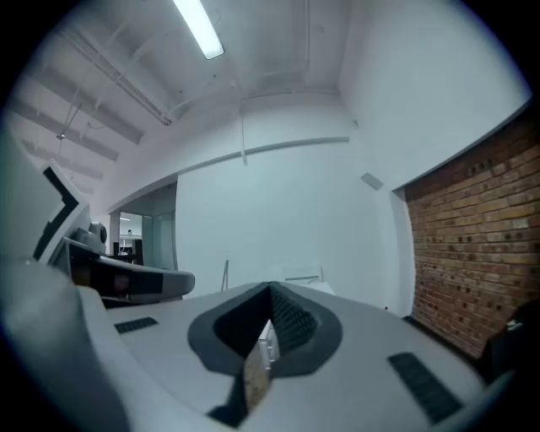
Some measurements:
camera-to-spot at pixel (224, 187) distance (meters)	1.33
depth reading for the spot at pixel (213, 195) (meters)	1.34
the spot at pixel (288, 146) camera range (meters)	1.29
the spot at pixel (326, 158) depth value (meters)	1.21
spatial distance the spot at pixel (224, 187) to the spot at pixel (326, 158) (meters)	1.15
sensor-to-spot at pixel (163, 204) distance (meters)	2.26
range the spot at pixel (208, 269) to the spot at pixel (288, 146) (meters)	1.59
the spot at pixel (163, 204) / the spot at pixel (213, 195) distance (meters)	1.91
